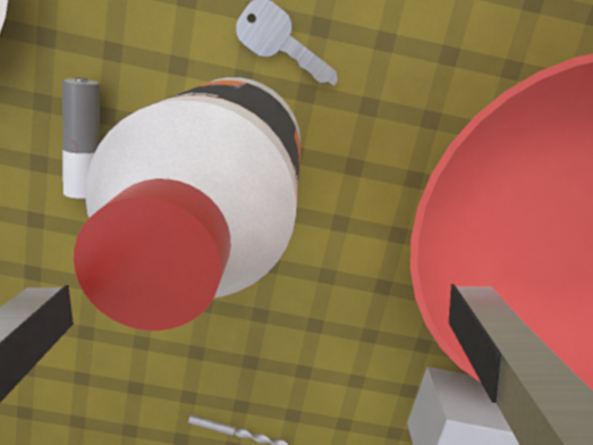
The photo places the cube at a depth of 8.4 in.
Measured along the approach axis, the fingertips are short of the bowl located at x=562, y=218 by 4.8 in.
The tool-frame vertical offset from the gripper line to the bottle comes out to 0.7 in up.
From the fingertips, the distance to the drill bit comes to 7.7 in.
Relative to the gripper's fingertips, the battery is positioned 3.4 in left, 0.8 in up and 4.3 in forward.
